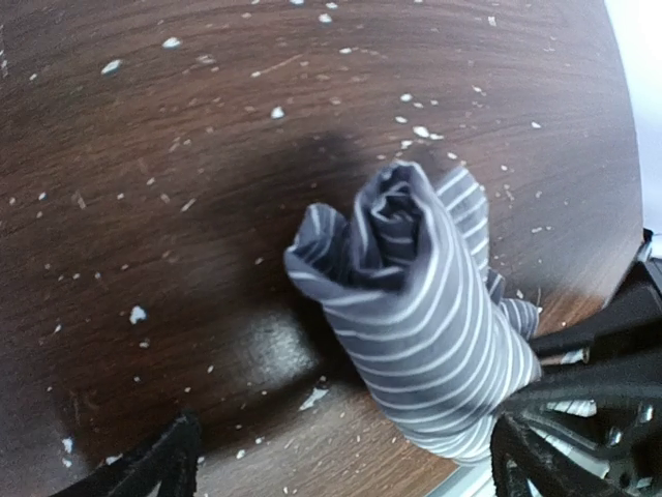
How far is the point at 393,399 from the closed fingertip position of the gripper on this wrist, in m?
0.018

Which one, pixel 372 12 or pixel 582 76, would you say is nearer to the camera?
pixel 372 12

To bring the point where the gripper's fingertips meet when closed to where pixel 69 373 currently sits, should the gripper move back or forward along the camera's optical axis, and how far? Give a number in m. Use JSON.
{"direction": "back", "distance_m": 0.019}

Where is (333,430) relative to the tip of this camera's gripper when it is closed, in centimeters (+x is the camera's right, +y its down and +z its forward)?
(-0.4, 1.4, 3.0)

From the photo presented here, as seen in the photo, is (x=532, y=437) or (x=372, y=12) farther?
(x=372, y=12)

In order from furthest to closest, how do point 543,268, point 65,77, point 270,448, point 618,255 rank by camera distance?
point 618,255 > point 543,268 > point 270,448 > point 65,77

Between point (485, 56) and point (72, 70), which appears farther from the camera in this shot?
point (485, 56)

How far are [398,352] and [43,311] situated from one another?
9.8cm

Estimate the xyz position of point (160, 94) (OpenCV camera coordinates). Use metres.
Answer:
(-0.050, -0.046, 0.081)

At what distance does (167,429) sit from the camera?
0.261 feet

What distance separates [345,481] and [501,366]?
0.284 feet

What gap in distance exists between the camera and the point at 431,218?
0.280ft

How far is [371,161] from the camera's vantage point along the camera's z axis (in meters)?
0.120

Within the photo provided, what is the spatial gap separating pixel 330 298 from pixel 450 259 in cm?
3.2

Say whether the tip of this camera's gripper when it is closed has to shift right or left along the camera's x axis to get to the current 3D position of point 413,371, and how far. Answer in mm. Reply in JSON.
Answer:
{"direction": "right", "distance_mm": 19}

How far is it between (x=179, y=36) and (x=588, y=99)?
0.320 meters

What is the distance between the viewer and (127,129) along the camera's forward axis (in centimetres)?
7.8

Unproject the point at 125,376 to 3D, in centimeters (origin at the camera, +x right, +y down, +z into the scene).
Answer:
(-6.2, 3.4, 8.4)

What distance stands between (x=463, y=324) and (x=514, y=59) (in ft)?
0.568

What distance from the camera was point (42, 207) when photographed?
6.8 centimetres

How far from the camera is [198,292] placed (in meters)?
0.094

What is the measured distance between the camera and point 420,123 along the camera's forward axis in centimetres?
13.0

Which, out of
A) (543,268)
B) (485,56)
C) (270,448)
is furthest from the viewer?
(543,268)

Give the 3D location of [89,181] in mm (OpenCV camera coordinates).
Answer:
(-67, -20, 74)

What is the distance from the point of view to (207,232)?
94 mm

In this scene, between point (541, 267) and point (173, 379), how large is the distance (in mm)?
207

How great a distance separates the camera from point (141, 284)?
0.278ft
